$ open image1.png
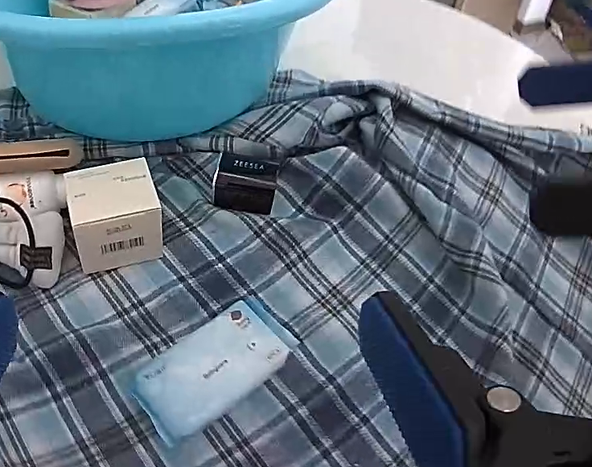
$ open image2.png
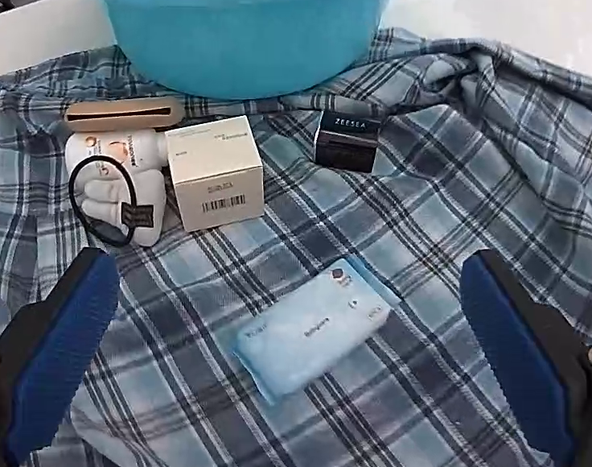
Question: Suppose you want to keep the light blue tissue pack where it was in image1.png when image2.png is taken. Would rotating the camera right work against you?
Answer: no

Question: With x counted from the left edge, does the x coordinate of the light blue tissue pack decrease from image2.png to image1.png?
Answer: yes

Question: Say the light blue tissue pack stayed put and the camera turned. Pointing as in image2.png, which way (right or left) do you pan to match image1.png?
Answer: right

